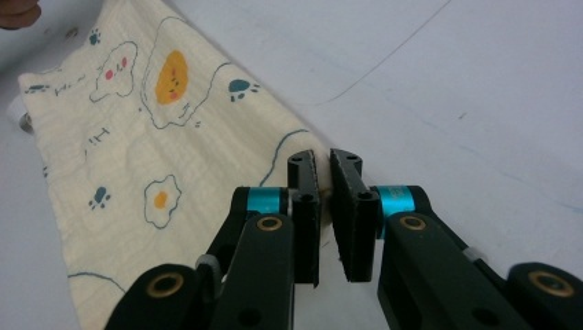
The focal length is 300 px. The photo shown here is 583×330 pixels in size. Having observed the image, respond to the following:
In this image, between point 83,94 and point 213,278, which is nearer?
point 213,278

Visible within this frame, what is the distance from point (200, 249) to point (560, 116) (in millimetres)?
172

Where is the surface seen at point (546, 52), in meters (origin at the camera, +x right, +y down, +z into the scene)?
(0.120, -0.053, 0.140)

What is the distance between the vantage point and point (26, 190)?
0.697 feet

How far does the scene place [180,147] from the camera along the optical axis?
0.191m

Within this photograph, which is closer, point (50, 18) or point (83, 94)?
point (83, 94)

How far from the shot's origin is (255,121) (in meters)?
0.163

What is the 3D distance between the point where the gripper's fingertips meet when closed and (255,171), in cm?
5.0

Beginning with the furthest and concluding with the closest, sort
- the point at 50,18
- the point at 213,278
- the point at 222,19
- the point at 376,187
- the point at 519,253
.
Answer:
the point at 50,18 > the point at 222,19 > the point at 519,253 > the point at 376,187 > the point at 213,278

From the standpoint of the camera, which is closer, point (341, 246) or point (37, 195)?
point (341, 246)

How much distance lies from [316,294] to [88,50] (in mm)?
306

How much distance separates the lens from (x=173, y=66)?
22.5 cm

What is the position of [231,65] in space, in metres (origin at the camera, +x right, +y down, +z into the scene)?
(-0.039, -0.065, 0.194)

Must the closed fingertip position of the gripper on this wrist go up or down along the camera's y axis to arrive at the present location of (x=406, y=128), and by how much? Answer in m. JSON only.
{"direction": "up", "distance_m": 0.024}

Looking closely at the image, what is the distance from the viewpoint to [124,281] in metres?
0.149

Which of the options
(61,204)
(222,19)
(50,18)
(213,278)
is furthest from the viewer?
(50,18)

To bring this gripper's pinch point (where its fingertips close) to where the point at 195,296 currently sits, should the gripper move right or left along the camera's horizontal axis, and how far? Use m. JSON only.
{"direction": "left", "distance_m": 0.026}

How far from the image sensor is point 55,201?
0.196 meters

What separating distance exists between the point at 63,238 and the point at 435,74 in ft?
0.757

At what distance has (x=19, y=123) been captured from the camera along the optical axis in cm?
25.2

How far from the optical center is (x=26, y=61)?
1.036ft

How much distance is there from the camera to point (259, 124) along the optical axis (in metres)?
0.160

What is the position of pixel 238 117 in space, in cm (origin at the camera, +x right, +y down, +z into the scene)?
(-3.0, -2.7, 17.3)

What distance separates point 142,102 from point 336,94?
0.150 metres

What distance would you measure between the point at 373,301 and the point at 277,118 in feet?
0.302

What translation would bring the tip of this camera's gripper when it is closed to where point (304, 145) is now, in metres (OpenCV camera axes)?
(-0.003, -0.015, 0.017)
